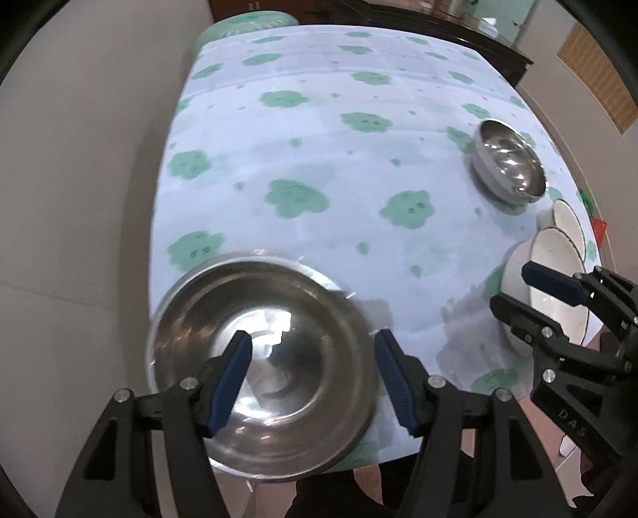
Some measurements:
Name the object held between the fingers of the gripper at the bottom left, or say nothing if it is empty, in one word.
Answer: nothing
what depth is the large steel bowl at column 258, row 371 at
(in inches) Leave out the unit.
Answer: 8.1
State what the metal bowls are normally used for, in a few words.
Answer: holding or mixing food
How far is the desk at column 319, row 132 away from the large steel bowl at column 258, row 371 in inches? Leave out the unit.
Answer: 11.0
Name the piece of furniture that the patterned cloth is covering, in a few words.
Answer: a table
